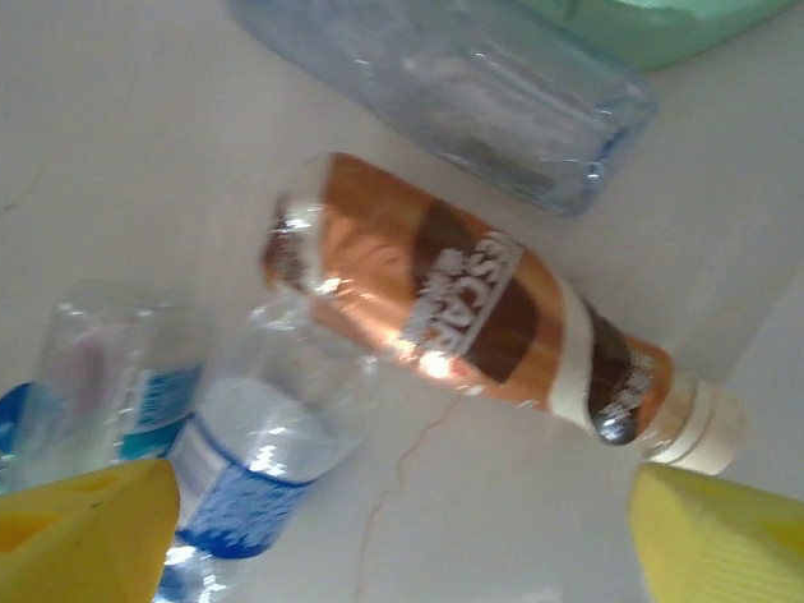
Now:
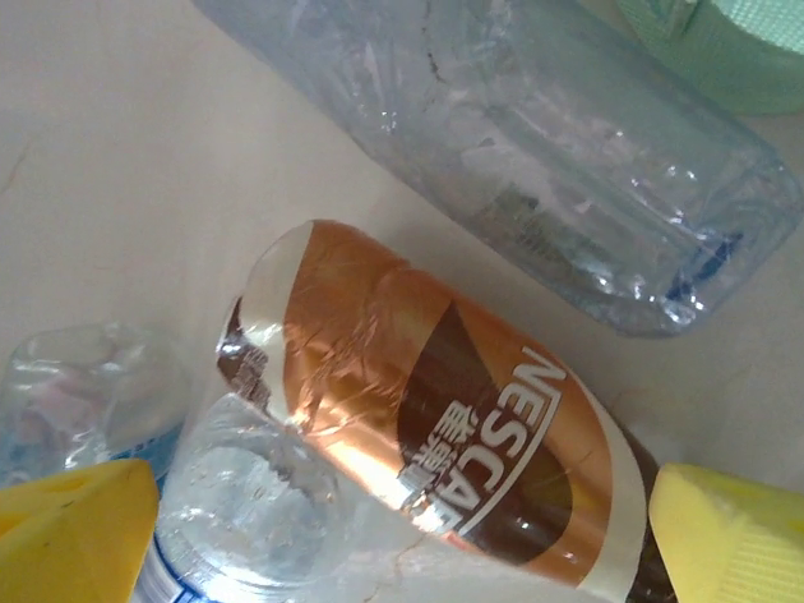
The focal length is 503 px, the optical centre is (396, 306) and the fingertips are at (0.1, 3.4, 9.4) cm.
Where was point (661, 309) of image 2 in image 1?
[583, 174]
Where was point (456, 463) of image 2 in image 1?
[453, 289]
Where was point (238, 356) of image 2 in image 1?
[283, 241]
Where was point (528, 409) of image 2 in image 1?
[500, 252]
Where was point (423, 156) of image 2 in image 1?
[411, 92]
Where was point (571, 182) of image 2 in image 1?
[514, 94]
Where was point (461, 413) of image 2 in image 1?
[452, 255]
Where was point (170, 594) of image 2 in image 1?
[214, 469]
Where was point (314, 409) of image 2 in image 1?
[343, 270]
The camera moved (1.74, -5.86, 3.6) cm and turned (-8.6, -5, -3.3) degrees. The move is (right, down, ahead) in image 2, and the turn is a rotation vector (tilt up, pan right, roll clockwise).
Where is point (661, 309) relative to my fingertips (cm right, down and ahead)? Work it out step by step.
Match in image 1: (583, 174)
Lens distortion: small
With the camera's turn undone = (583, 174) rotated by (8.6, 5, 3.3) degrees = (657, 96)
Parallax in y = 96 - 309 = -213 px
Pixels from centre = 96 - 306 = -210 px
Depth = (focal length * move down - pixels from centre * move ahead) / parallax = (503 * (-5.86) - (-210) * 3.6) / (-213) = (-2947.58 - (-756)) / (-213) = -2191.58 / (-213) = 10.3 cm
Right of the camera = (x - centre x) * depth / focal length = (661 - 396) * 10.3 / 503 = 5.4 cm
Down from the camera = (y - centre y) * depth / focal length = (309 - 306) * 10.3 / 503 = 0.1 cm
From the fingertips = (right, down, depth) - fingertips = (5.4, 0.1, 10.3) - (0.1, 3.4, 9.4) = (5.3, -3.3, 0.9) cm
Is that point where the fingertips would close? no
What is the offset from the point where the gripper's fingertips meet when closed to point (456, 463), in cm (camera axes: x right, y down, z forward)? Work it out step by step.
Match in image 1: (453, 289)
Lens distortion: small
With the camera's turn undone = (453, 289) rotated by (8.6, 5, 3.3) degrees = (503, 216)
Parallax in y = 216 - 463 = -247 px
Pixels from centre = 216 - 306 = -90 px
Depth = (focal length * move down - pixels from centre * move ahead) / parallax = (503 * (-5.86) - (-90) * 3.6) / (-247) = (-2947.58 - (-324)) / (-247) = -2623.58 / (-247) = 10.6 cm
Right of the camera = (x - centre x) * depth / focal length = (456 - 396) * 10.6 / 503 = 1.3 cm
Down from the camera = (y - centre y) * depth / focal length = (463 - 306) * 10.6 / 503 = 3.3 cm
From the fingertips = (right, down, depth) - fingertips = (1.3, 3.3, 10.6) - (0.1, 3.4, 9.4) = (1.2, -0.1, 1.2) cm
Is that point where the fingertips would close? maybe
